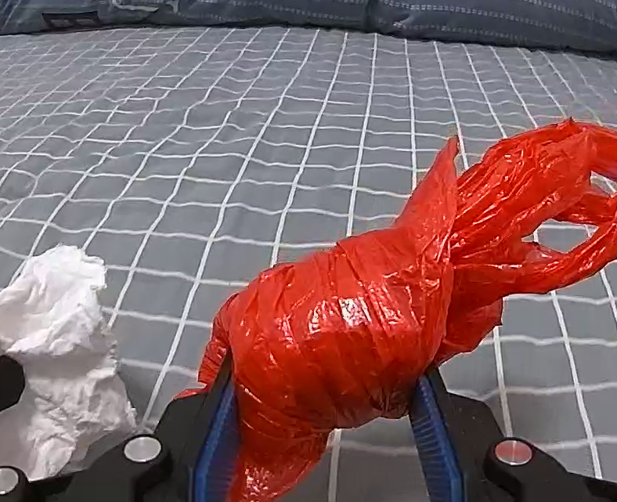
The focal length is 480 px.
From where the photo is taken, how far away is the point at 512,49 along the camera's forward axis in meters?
0.727

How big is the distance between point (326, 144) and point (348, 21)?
16.50 inches

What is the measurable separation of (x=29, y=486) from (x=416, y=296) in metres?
0.084

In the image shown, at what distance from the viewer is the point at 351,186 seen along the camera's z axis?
39.6cm

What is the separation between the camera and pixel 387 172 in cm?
41.6

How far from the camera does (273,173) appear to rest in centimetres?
41.4

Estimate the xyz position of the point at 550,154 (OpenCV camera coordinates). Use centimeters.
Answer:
(6.5, -2.6, 11.7)

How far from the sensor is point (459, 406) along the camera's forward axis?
0.285 ft

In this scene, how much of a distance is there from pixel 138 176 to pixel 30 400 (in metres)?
0.295

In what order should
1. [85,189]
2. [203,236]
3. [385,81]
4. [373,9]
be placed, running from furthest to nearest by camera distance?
[373,9] → [385,81] → [85,189] → [203,236]

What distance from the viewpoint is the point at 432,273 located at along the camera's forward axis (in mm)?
101

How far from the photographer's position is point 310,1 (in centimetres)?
72.7

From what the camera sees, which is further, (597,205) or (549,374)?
(549,374)

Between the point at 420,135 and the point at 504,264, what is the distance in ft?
1.268

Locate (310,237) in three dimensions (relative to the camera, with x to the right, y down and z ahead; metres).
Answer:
(0.001, -0.010, 0.348)

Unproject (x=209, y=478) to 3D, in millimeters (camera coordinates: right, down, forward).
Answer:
(-17, 38, 73)

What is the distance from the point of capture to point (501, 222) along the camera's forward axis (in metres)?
0.111

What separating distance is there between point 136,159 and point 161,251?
147 mm

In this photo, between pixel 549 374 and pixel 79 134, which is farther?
pixel 79 134

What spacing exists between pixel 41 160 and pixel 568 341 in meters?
0.499

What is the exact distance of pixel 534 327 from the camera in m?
0.283

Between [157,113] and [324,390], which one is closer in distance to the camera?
[324,390]

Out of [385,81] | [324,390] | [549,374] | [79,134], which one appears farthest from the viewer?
[385,81]
